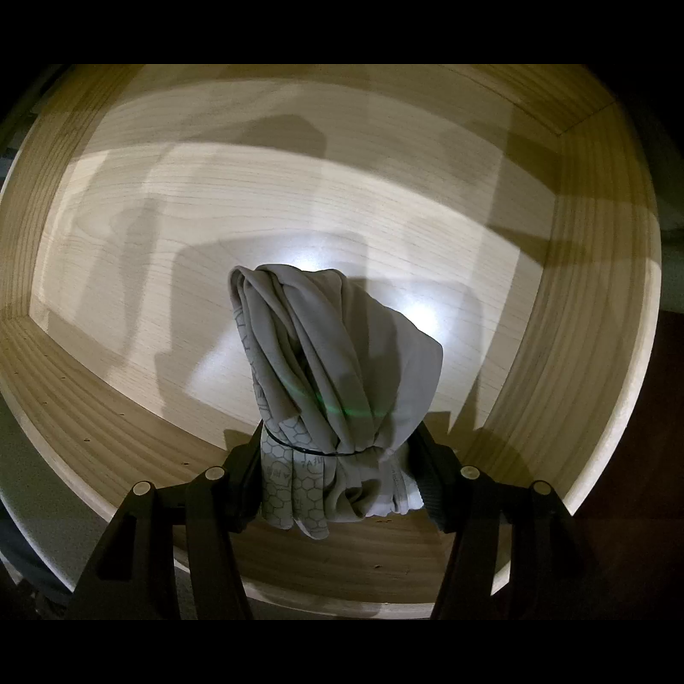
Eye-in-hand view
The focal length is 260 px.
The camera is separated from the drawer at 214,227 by 4.2 inches.
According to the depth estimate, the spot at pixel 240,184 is 4.0 inches from the camera.
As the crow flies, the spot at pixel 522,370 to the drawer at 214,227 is 6.5 inches.
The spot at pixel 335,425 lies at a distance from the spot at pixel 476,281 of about 3.6 inches.
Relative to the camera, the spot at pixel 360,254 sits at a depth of 4.3 inches.
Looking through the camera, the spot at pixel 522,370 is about 4.2 inches away.
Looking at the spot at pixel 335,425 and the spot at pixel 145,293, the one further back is the spot at pixel 145,293.
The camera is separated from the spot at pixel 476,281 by 4.3 inches.
